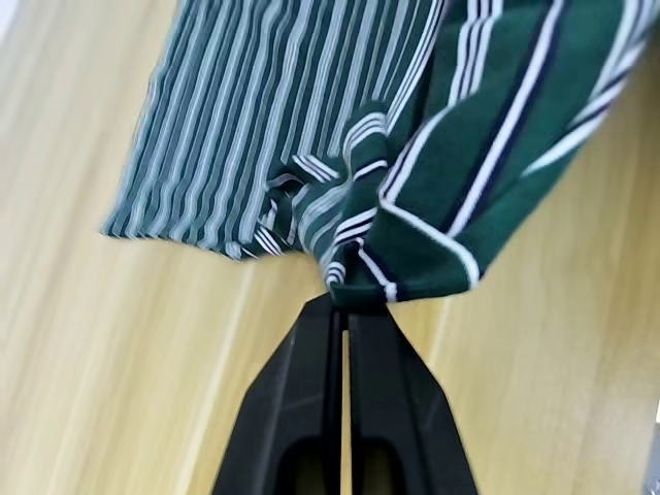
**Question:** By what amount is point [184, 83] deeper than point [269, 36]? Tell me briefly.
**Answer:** Relative to point [269, 36], point [184, 83] is further back by 4.6cm.

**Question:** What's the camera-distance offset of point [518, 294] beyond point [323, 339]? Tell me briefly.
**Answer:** The camera's distance to point [518, 294] is greater than its distance to point [323, 339] by 9.3cm.

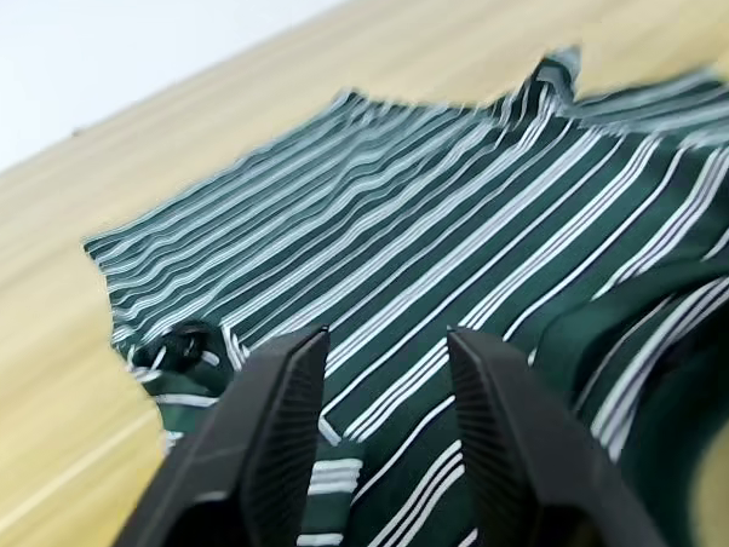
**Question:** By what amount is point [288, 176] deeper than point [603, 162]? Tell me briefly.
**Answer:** Relative to point [603, 162], point [288, 176] is further back by 9.5cm.

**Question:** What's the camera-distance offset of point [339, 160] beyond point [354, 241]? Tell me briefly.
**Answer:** The camera's distance to point [339, 160] is greater than its distance to point [354, 241] by 7.5cm.

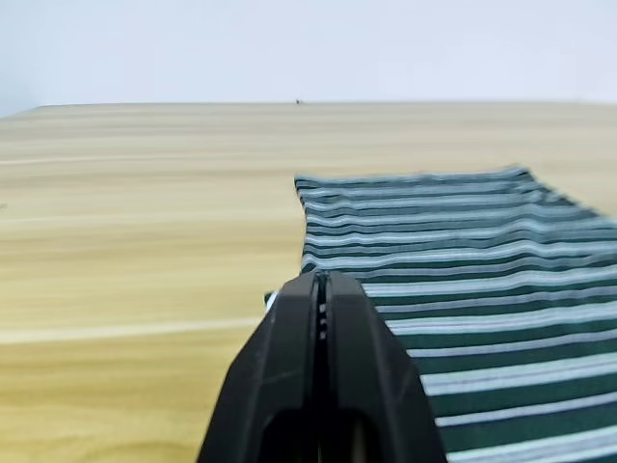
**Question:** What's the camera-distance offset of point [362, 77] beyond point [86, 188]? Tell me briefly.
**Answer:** The camera's distance to point [362, 77] is greater than its distance to point [86, 188] by 30.7cm.

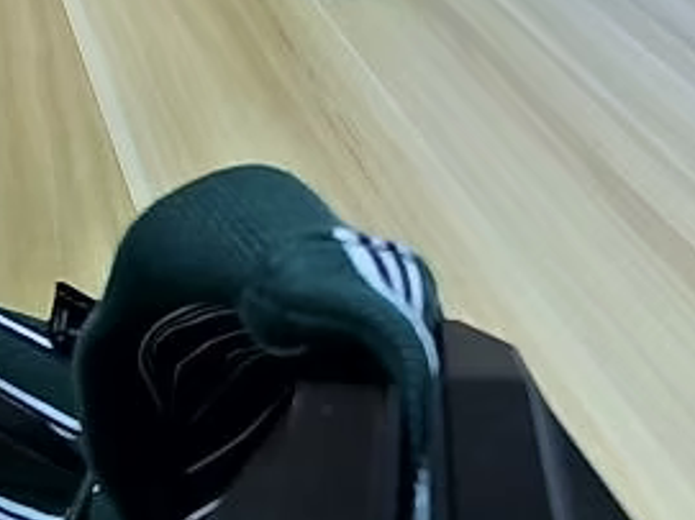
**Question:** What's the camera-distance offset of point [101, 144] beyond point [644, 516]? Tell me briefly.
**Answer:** The camera's distance to point [101, 144] is greater than its distance to point [644, 516] by 8.2cm.

